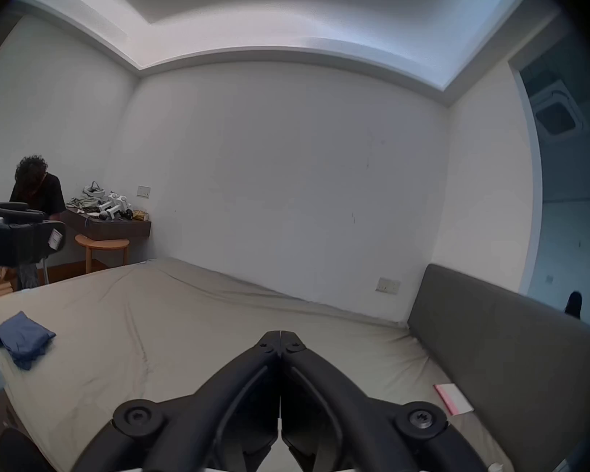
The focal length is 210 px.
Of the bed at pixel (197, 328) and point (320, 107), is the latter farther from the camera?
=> yes
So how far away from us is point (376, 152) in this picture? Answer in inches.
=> 53.0 in
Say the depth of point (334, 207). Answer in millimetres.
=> 1391 mm
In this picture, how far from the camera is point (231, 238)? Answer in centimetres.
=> 146.4 cm
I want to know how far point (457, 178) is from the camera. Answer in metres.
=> 1.160 m
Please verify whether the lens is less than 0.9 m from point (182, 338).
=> yes
